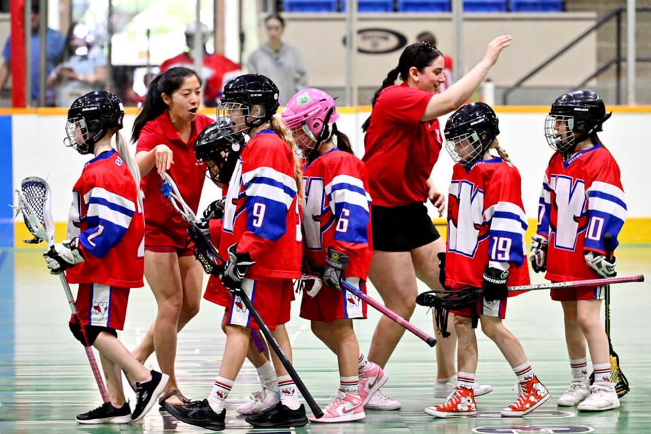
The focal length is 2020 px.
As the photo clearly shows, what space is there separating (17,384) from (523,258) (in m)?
2.85

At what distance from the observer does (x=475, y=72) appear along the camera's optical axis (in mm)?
8734

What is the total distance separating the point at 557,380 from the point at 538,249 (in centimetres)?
106

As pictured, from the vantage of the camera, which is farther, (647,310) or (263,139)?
(647,310)

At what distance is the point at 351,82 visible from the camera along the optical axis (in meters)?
22.2

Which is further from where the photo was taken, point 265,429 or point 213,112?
point 213,112

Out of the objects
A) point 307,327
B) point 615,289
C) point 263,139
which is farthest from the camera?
point 615,289

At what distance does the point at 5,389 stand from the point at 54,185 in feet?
37.1

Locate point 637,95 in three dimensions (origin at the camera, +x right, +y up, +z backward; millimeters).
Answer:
(3316, 1292, -21484)

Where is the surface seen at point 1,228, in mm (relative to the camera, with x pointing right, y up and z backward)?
(-3348, -116, -20922)

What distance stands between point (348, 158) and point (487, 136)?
24.7 inches

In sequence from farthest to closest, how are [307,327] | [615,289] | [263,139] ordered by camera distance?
1. [615,289]
2. [307,327]
3. [263,139]

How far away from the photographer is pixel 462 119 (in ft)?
28.6

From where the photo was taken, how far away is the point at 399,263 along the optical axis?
920 cm

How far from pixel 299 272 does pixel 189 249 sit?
1328 mm

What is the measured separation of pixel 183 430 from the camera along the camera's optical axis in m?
8.23

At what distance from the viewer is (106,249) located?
26.5 feet

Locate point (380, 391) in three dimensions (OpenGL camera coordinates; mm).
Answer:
(250, -800, -9273)

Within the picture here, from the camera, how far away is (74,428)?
27.3 feet

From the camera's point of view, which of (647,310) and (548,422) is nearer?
(548,422)

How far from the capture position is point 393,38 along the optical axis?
2355 centimetres

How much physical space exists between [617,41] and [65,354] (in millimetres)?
11602

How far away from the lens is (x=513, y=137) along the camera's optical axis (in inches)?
834
